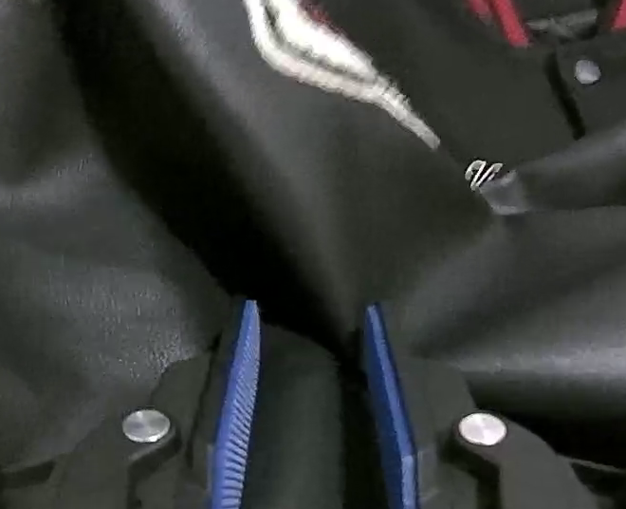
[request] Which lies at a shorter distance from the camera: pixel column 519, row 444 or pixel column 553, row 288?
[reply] pixel column 519, row 444
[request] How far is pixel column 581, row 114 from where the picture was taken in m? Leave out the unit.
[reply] 0.250
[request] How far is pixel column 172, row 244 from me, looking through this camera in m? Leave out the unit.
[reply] 0.142
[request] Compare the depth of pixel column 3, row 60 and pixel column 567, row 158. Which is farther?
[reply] pixel column 567, row 158
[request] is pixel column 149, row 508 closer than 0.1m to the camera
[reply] yep
